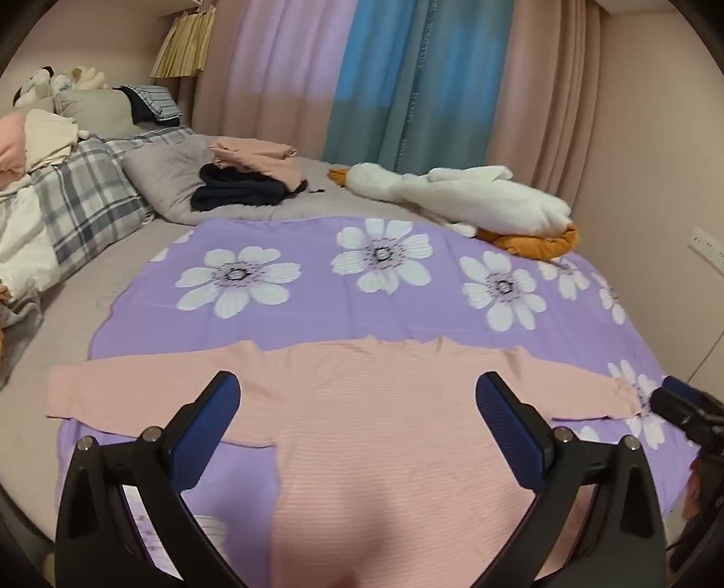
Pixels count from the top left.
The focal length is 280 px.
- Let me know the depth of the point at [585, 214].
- 1.262 meters
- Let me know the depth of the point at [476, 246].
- 0.694 meters
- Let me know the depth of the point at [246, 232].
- 0.644 meters
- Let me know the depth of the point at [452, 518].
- 0.204 meters
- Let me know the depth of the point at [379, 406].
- 0.321 meters
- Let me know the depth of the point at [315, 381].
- 0.338 meters
